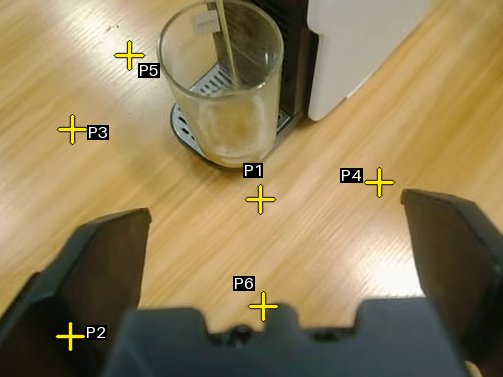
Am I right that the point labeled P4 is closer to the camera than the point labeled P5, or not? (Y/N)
Y.

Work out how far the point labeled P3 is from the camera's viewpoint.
I'd say 32.0 centimeters.

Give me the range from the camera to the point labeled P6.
That's 24.8 centimeters.

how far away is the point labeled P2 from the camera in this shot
7.6 centimeters from the camera.

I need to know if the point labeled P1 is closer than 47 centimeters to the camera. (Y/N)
Y.

